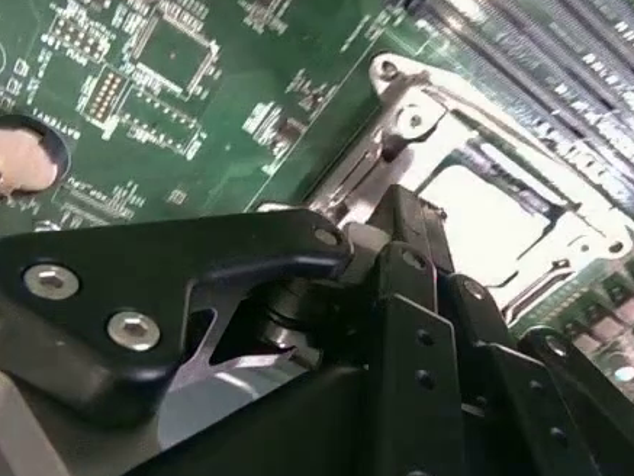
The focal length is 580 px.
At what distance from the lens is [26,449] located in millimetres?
73

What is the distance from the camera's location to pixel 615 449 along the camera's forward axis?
95mm

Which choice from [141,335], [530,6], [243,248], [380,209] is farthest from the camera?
[380,209]

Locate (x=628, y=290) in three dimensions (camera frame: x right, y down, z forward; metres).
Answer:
(0.107, 0.018, 0.189)

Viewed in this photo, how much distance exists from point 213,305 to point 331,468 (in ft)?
0.12

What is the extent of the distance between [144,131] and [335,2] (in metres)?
0.06

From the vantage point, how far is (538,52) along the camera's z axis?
14.3 cm

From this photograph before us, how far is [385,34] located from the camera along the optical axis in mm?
145

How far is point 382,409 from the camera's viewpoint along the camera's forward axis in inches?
2.94

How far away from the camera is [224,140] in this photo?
6.49 inches

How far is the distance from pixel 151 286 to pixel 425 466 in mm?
45

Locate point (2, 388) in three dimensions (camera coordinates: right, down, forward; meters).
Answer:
(-0.040, 0.019, 0.075)

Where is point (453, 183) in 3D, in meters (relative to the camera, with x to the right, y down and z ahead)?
(0.039, -0.015, 0.161)

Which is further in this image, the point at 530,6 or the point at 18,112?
the point at 18,112

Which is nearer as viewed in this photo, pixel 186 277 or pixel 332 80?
pixel 186 277

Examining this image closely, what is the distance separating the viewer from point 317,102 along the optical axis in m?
0.16

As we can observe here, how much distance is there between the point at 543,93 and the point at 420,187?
0.136 ft

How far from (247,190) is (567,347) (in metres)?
0.10

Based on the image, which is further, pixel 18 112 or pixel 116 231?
pixel 18 112

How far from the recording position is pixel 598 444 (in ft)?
0.32

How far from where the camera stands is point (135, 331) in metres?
0.07

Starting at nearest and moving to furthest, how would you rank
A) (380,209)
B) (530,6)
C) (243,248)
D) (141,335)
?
(141,335) → (243,248) → (530,6) → (380,209)

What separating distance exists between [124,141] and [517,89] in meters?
0.11
